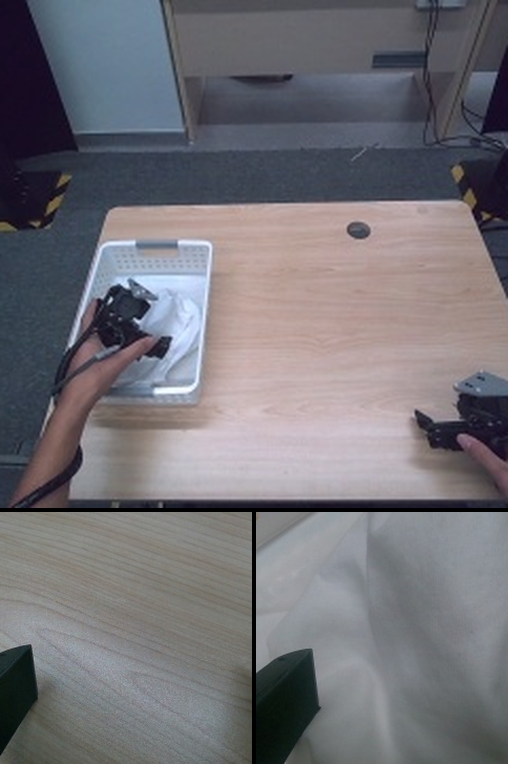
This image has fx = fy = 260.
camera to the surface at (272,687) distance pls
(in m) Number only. 0.070
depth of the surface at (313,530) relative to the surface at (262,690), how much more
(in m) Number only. 0.119
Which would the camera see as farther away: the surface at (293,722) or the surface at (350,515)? surface at (350,515)
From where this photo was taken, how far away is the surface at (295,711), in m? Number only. 0.080
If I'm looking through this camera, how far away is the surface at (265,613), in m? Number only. 0.178
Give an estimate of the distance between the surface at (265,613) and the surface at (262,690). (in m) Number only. 0.123
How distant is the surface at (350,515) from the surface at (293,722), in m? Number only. 0.151
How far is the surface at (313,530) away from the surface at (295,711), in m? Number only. 0.146
